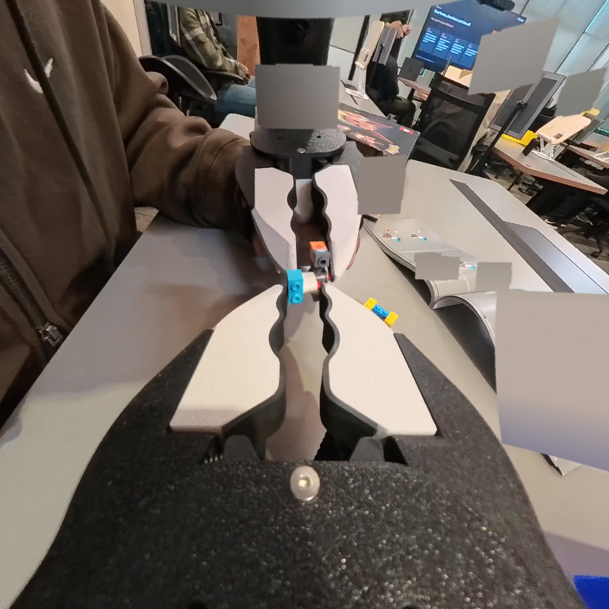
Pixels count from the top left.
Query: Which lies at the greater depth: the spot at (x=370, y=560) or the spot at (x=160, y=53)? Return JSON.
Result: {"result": "spot at (x=160, y=53)"}
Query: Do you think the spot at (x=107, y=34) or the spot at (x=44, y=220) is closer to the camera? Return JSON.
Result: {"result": "spot at (x=44, y=220)"}
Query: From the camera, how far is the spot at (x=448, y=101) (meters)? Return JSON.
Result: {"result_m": 1.78}
